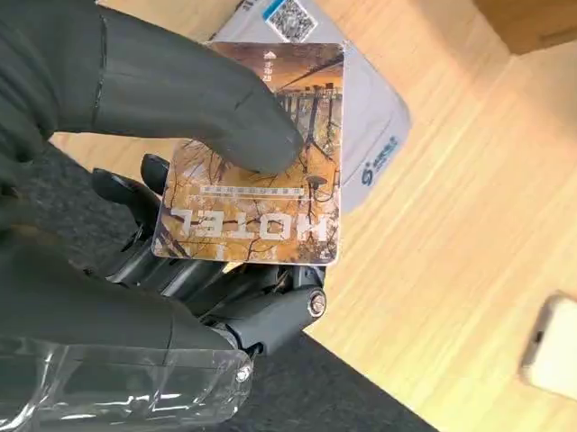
**Question:** Is the spot at 528,301 or is the spot at 468,44 the farther one from the camera?
**Answer:** The spot at 528,301.

**Question:** Answer this for the image: the spot at 526,415 closer to the camera than the spot at 355,346? Yes or no?
**Answer:** No.

**Question:** Please tell me the depth of the spot at 559,252 as seen from the camera.
**Answer:** 31.1 centimeters.

**Question:** Could you tell me how far apart the spot at 455,209 and the spot at 468,44 really are?
**Answer:** 11.2 centimeters.

